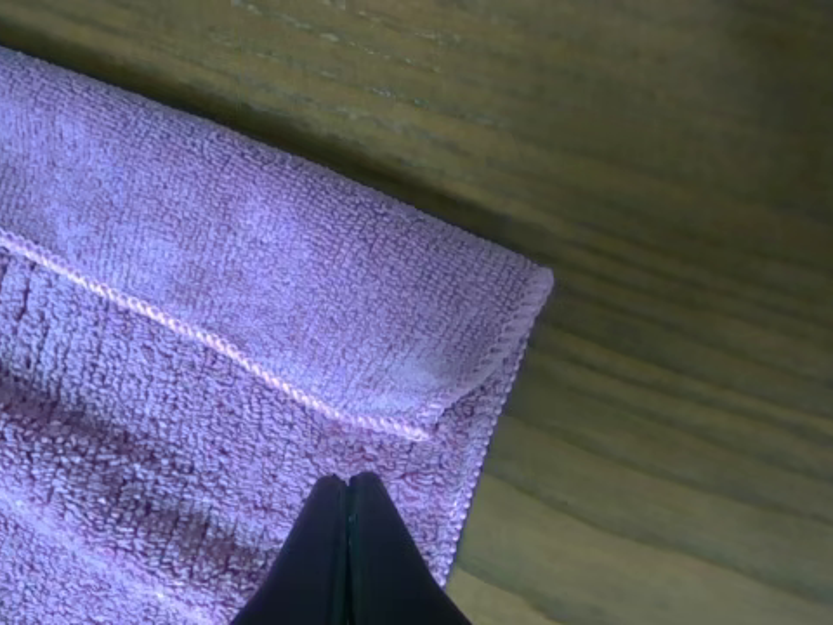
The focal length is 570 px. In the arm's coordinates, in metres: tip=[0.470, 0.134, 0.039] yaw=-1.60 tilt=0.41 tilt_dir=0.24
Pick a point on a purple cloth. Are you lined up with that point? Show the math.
Purple cloth: pixel (134, 327)
Going straight down, the gripper lands at: (360, 445)
Error right in the picture ≈ -0.059 m
Error up in the picture ≈ 0.027 m
Picture right, in the arm's axes = (cos(yaw), sin(yaw)) = (cos(-1.60), sin(-1.60)) = (-0.029, -1.000)
Picture up, in the arm's axes = (-sin(yaw), cos(yaw)) = (1.000, -0.029)
Move = error right × picture right + error up × picture up = -0.059 × (-0.029, -1.000) + 0.027 × (1.000, -0.029) = (0.029, 0.058) m
Goal = tip + move = (0.470, 0.134) + (0.029, 0.058) = (0.499, 0.192) m
Length of the move = √(0.029² + 0.058²) = 0.065 m
Lined up (within 0.02 m)? 0.065 ≥ 0.02, so no
